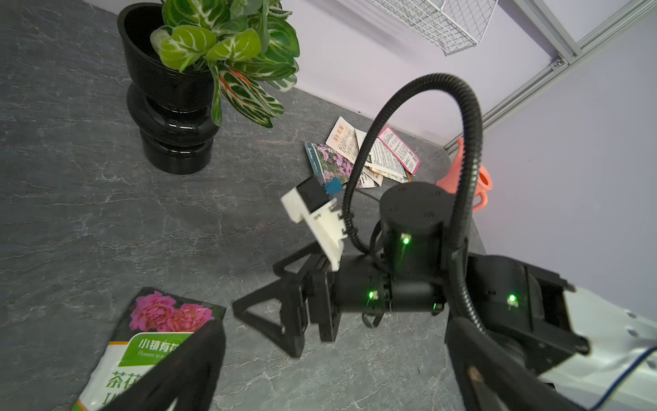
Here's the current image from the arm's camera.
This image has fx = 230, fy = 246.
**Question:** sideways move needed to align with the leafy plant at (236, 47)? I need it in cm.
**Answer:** Left: 6.3 cm.

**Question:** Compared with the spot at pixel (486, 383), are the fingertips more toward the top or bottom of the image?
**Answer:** Top.

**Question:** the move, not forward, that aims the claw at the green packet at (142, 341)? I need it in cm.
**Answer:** Left: 21.1 cm, down: 15.8 cm.

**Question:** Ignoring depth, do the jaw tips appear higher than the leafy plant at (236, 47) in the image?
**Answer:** No.

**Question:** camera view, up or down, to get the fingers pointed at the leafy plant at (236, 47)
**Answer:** Up.

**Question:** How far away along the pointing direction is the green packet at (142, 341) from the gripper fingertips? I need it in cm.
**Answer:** 10.2 cm.

